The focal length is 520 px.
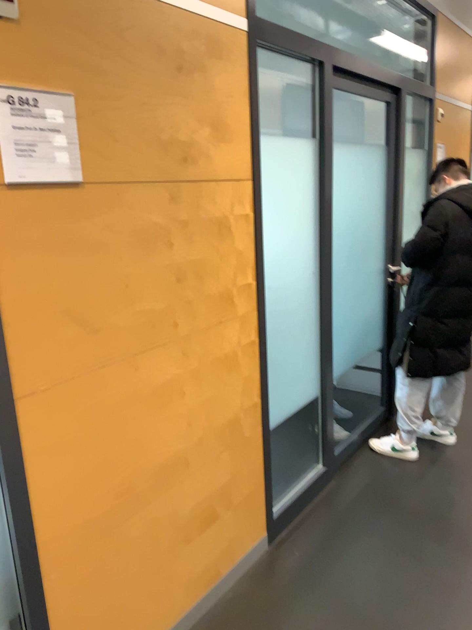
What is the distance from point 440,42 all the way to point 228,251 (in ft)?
10.7

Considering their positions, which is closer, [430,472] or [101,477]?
[101,477]

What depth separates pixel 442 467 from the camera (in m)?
2.86

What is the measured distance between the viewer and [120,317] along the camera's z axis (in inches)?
59.6

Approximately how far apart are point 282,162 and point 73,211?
1106mm

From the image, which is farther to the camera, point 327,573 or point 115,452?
point 327,573

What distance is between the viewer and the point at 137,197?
1519 mm

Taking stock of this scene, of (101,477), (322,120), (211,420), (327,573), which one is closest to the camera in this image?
(101,477)

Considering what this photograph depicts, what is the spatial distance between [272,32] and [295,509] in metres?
2.10

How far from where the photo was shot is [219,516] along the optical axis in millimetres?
2035

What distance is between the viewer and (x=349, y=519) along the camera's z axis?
244 cm

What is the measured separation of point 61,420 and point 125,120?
2.74ft

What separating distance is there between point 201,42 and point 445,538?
7.25 ft

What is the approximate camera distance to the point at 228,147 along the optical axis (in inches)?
73.2

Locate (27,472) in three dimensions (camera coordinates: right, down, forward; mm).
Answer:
(-522, 412, 1312)

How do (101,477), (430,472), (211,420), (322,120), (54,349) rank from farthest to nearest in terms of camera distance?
(430,472) → (322,120) → (211,420) → (101,477) → (54,349)

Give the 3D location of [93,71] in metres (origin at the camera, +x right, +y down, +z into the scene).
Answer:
(-0.37, -0.61, 1.35)

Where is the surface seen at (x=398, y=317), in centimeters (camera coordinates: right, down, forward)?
(95, 5, 303)

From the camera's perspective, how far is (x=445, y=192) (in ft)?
9.05

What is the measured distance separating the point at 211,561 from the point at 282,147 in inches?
65.8

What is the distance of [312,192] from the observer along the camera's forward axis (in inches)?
96.0

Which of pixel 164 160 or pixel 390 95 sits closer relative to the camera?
pixel 164 160

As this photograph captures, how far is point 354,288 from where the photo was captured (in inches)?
123
